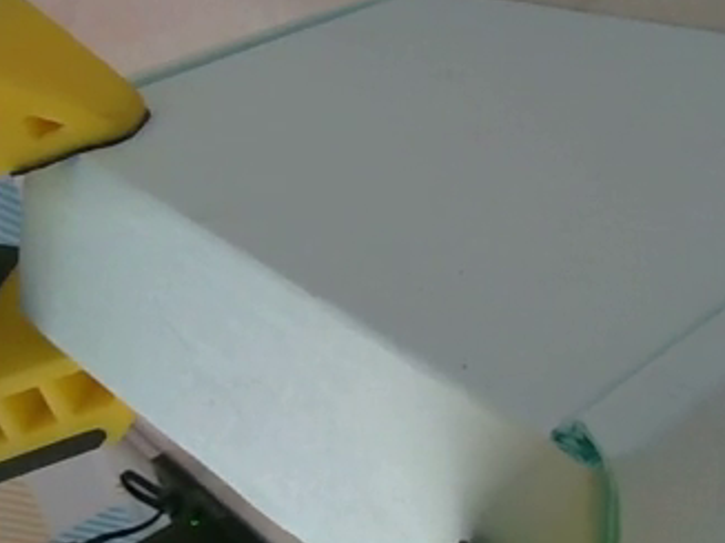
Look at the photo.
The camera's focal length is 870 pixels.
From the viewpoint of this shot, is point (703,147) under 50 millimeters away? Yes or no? no
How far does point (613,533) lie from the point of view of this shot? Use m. 0.078
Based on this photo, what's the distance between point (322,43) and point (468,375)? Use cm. 12.1
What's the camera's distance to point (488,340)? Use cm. 9.2
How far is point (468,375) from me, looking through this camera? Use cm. 8.8
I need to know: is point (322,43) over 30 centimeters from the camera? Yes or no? no
